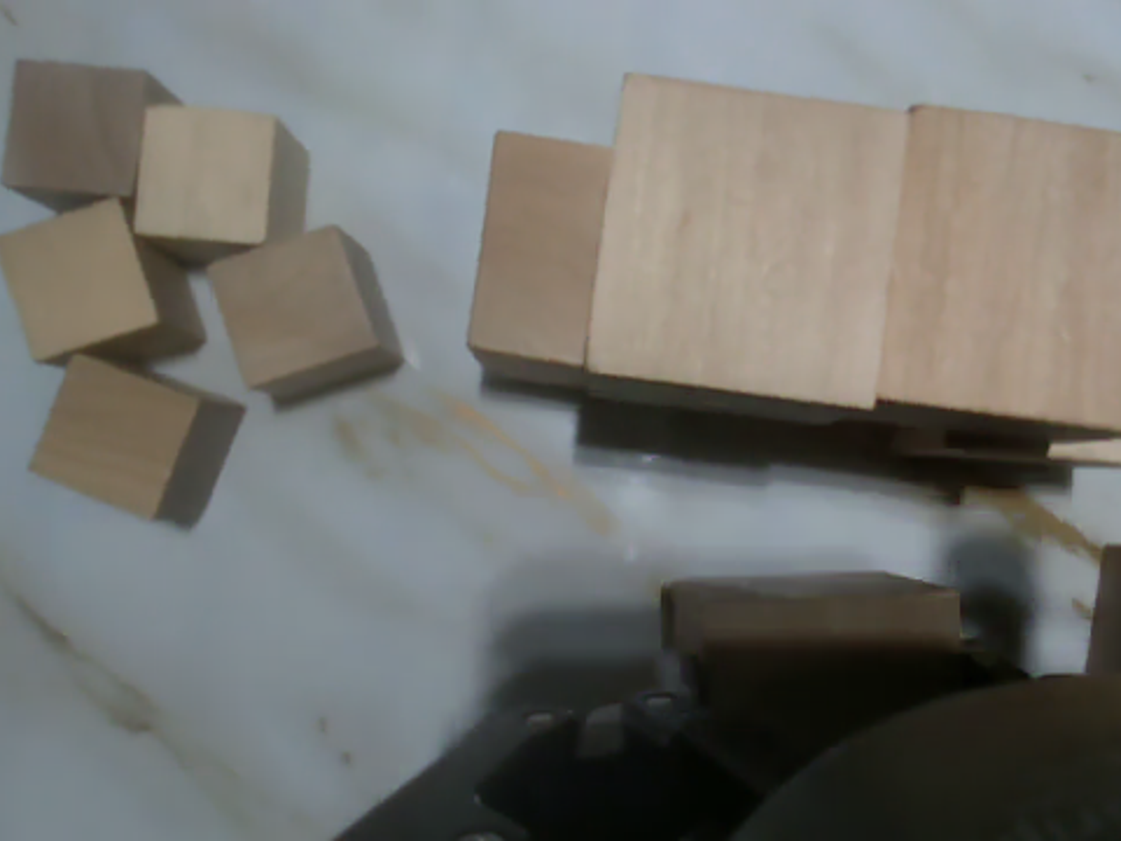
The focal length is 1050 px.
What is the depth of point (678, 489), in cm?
26.8
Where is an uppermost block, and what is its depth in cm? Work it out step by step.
Location: (80, 103)
Endpoints: (81, 205), (97, 68)
Apparent size = √((97 − 81)² + (205 − 68)²) = 138 px
Physical size ≈ 3.0 cm
Distance = focal length × physical size ÷ apparent size = 1050 × 3.0 ÷ 138 = 22.8 cm
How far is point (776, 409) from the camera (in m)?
0.207
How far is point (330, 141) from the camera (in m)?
0.267
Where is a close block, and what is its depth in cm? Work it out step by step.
Location: (138, 435)
Endpoints: (112, 503), (160, 378)
Apparent size = √((160 − 112)² + (503 − 378)²) = 134 px
Physical size ≈ 2.9 cm
Distance = focal length × physical size ÷ apparent size = 1050 × 2.9 ÷ 134 = 22.7 cm
